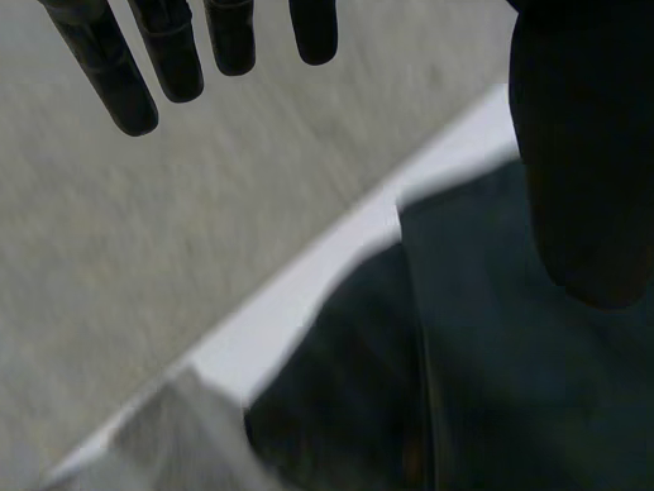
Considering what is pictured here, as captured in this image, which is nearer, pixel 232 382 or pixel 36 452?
pixel 232 382

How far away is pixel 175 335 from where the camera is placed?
24.14 inches

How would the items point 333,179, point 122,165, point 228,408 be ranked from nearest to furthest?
point 228,408 < point 122,165 < point 333,179

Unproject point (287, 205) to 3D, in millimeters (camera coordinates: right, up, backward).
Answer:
(-51, 52, -649)

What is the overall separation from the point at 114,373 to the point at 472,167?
1.566ft

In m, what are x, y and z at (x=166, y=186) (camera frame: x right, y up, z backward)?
(-0.192, 0.070, -0.589)

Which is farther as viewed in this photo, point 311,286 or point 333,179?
point 333,179

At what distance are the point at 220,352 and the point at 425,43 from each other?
502 millimetres

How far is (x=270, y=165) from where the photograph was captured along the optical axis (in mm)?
634

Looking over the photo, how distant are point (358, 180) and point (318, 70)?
0.155 meters

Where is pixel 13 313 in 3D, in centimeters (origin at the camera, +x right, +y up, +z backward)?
(-34.6, -7.5, -54.3)

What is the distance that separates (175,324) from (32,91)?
0.307 metres

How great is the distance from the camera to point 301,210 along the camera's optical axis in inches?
25.84

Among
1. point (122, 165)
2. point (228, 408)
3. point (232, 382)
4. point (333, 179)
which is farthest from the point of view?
point (333, 179)

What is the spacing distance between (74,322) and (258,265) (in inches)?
8.84

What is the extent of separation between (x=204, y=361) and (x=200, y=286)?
0.098 meters

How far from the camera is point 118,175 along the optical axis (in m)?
0.567

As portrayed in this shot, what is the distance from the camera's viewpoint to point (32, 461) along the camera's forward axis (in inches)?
22.36

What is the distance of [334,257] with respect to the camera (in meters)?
0.578

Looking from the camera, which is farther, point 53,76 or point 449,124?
point 449,124

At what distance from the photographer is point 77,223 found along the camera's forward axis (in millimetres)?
557

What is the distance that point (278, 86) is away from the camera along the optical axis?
2.054 feet

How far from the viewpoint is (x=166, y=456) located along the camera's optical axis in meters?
0.294
